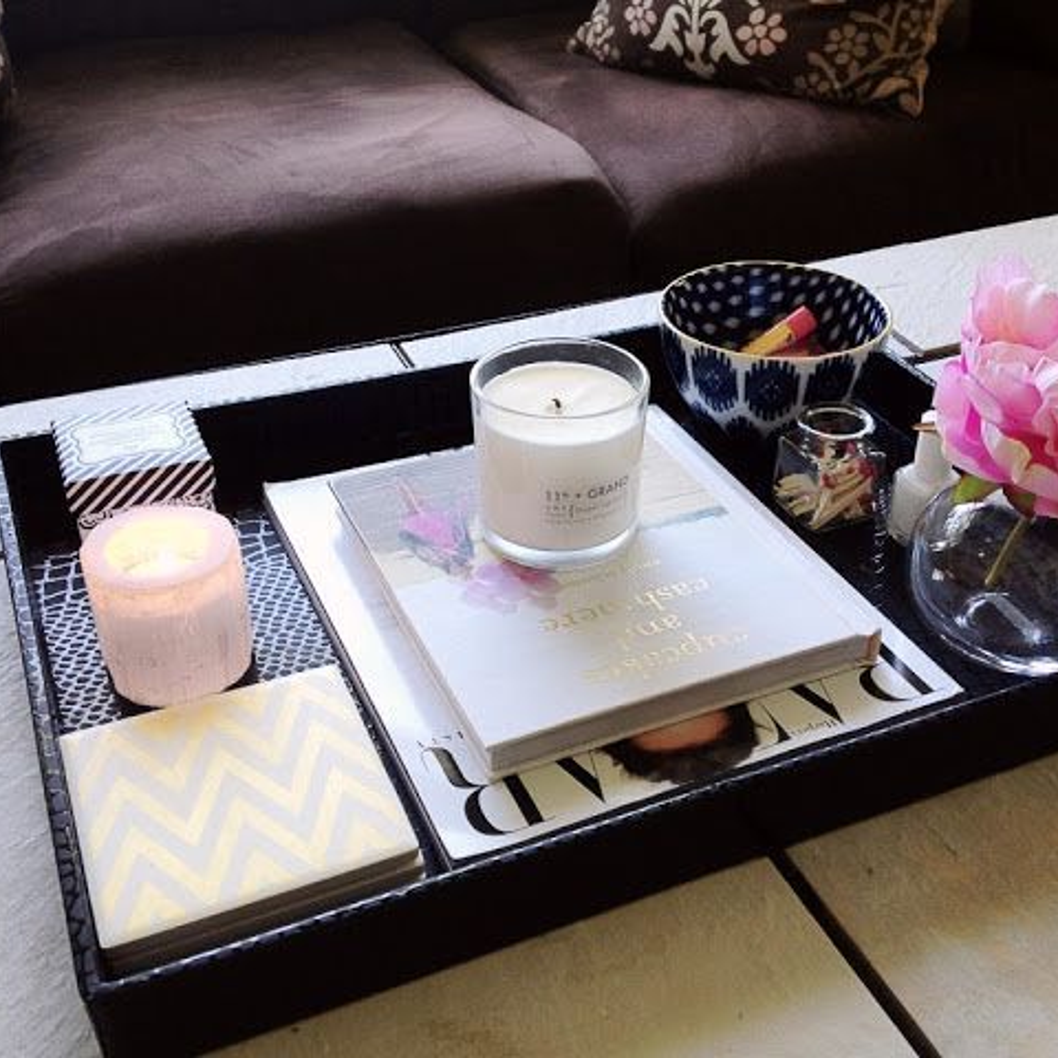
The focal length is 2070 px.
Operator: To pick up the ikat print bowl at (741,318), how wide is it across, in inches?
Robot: 4.7 in
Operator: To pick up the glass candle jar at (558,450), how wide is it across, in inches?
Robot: 3.0 in
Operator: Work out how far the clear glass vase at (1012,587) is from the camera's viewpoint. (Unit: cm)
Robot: 94.9 cm
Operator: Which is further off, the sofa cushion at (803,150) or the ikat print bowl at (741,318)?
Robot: the sofa cushion
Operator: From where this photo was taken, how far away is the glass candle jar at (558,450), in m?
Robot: 0.938 m
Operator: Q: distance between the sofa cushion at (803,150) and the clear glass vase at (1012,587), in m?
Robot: 0.893 m
